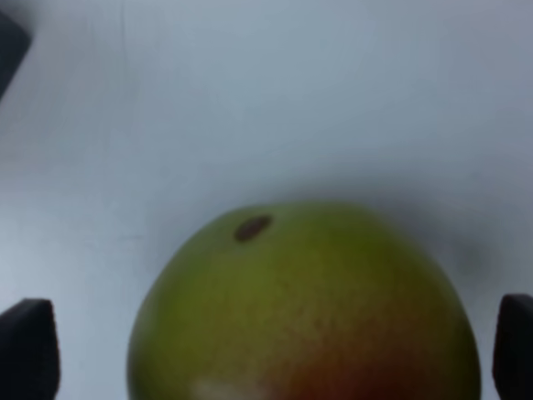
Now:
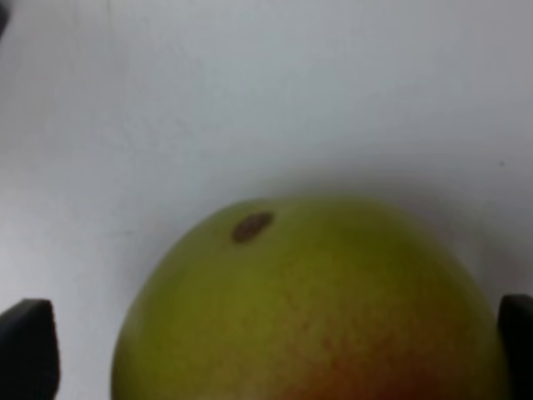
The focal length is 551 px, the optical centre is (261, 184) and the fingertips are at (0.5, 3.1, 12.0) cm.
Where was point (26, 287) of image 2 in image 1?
[37, 287]
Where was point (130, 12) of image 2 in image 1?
[142, 36]
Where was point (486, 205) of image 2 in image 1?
[462, 210]
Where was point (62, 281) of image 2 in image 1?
[73, 282]
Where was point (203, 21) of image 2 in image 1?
[209, 43]
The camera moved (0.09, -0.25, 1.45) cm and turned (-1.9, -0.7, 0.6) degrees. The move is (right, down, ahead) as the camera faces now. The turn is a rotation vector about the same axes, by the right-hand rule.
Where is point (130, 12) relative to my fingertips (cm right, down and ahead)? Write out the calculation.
Same point in image 1: (142, 36)
Lens distortion: small
With the camera's turn undone = (142, 36) rotated by (1.9, 0.7, -0.6) degrees = (146, 18)
Disparity in x = 146 − 130 = 16 px
Pixels from centre = 146 − 261 = -115 px
Depth = (focal length × move right − pixels from centre × move ahead) ÷ disparity = (551 × 0.09 − (-115) × 1.45) ÷ 16 = (49.59 − (-166.75)) ÷ 16 = 216.34 ÷ 16 = 13.5 cm
Right of the camera = (x − centre x) × depth ÷ focal length = (130 − 261) × 13.5 ÷ 551 = -3.2 cm
Down from the camera = (y − centre y) × depth ÷ focal length = (12 − 184) × 13.5 ÷ 551 = -4.2 cm
Offset = (right, down, depth) − fingertips = (-3.2, -4.2, 13.5) − (0.5, 3.1, 12.0) = (-3.7, -7.3, 1.5) cm
Is that point where the fingertips would close? no
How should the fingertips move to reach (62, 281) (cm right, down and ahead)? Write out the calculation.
Same point in image 1: (73, 282)
Lens distortion: small
With the camera's turn undone = (73, 282) rotated by (1.9, 0.7, -0.6) degrees = (82, 265)
Disparity in x = 82 − 62 = 20 px
Pixels from centre = 82 − 261 = -179 px
Depth = (focal length × move right − pixels from centre × move ahead) ÷ disparity = (551 × 0.09 − (-179) × 1.45) ÷ 20 = (49.59 − (-259.55)) ÷ 20 = 309.14 ÷ 20 = 15.5 cm
Right of the camera = (x − centre x) × depth ÷ focal length = (62 − 261) × 15.5 ÷ 551 = -5.6 cm
Down from the camera = (y − centre y) × depth ÷ focal length = (281 − 184) × 15.5 ÷ 551 = 2.7 cm
Offset = (right, down, depth) − fingertips = (-5.6, 2.7, 15.5) − (0.5, 3.1, 12.0) = (-6.1, -0.4, 3.5) cm
Is that point where the fingertips would close? no
